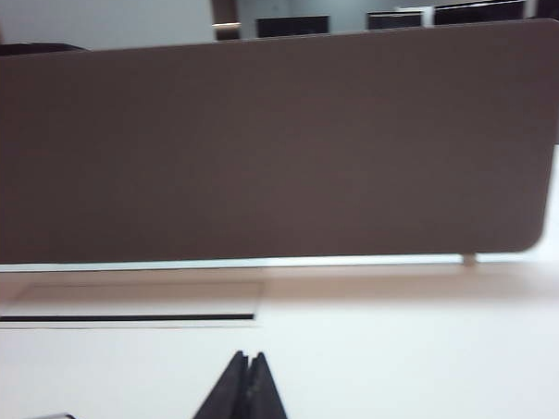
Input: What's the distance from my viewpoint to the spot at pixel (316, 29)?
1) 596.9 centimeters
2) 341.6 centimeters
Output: 2) 341.6 centimeters
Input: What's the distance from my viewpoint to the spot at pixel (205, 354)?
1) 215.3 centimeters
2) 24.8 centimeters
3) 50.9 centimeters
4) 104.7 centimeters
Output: 3) 50.9 centimeters
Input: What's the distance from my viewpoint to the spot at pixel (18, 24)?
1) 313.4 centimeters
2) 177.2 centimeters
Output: 2) 177.2 centimeters
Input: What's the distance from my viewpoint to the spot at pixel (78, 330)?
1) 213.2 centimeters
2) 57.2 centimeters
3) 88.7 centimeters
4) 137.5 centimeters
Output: 2) 57.2 centimeters
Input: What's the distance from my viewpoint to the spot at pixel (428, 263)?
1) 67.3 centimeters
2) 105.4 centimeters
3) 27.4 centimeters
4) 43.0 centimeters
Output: 1) 67.3 centimeters
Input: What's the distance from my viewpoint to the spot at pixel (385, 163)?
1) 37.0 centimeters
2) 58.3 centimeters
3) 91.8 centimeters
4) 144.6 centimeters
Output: 2) 58.3 centimeters
